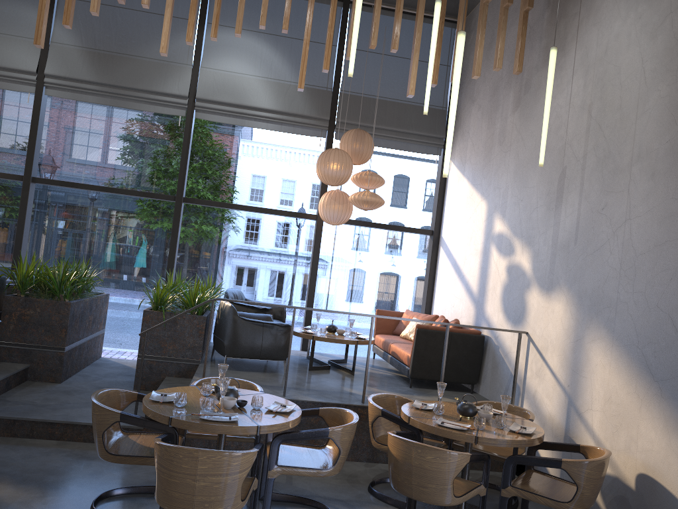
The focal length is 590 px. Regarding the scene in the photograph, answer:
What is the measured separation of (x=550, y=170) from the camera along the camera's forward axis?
5.85 metres

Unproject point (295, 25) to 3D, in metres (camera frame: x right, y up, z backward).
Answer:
(-0.65, 3.42, -8.77)

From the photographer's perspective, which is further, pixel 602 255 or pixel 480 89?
pixel 480 89

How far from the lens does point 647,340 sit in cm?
416

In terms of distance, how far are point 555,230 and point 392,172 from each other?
2121 centimetres

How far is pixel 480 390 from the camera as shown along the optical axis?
686 centimetres

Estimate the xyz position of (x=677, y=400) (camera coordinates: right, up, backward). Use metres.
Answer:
(2.20, -0.95, -3.81)

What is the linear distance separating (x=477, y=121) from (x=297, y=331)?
12.3ft

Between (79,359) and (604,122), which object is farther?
(79,359)

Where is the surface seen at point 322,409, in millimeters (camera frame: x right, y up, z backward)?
(-124, -1178, -4475)

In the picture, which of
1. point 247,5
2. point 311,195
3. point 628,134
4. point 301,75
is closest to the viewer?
point 628,134

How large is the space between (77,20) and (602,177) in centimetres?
729

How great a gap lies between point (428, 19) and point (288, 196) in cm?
1725

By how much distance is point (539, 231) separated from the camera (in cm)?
591

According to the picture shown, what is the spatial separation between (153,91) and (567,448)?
23.0 feet

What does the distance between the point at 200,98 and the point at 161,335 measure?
12.0 ft

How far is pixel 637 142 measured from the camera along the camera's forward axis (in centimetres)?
454

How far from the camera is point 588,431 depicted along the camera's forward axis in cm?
471

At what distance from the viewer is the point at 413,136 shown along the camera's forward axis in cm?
899

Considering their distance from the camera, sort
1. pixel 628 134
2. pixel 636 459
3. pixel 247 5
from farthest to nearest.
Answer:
1. pixel 247 5
2. pixel 628 134
3. pixel 636 459

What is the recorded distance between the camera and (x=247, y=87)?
8.63 metres

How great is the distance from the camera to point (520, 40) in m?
6.33

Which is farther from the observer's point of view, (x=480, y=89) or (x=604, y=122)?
(x=480, y=89)
